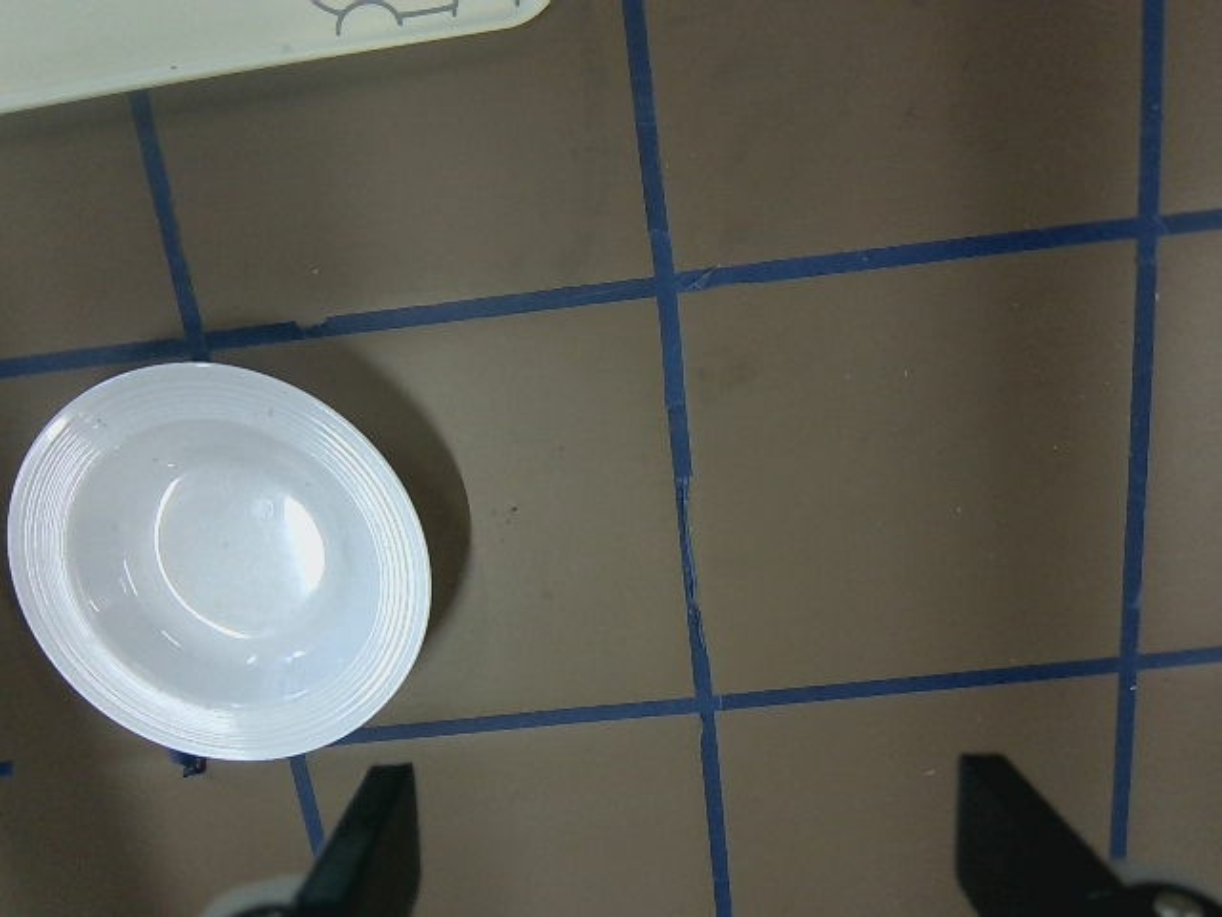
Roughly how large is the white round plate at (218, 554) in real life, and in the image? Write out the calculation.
Physical span ≈ 22.2 cm
Edge pixels: (65, 408), (372, 715)
Span in pixels = √((372 - 65)² + (715 - 408)²) = 434 px
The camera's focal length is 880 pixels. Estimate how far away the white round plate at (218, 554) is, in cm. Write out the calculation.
Distance = focal length · physical span / span in pixels = 880 · 22.2 / 434 = 45.0 cm
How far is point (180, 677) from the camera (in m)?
0.49
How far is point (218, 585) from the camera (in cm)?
49.2
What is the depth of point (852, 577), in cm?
48.6
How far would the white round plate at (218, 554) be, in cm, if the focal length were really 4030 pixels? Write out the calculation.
Distance = focal length · physical span / span in pixels = 4030 · 22.2 / 434 = 206.1 cm
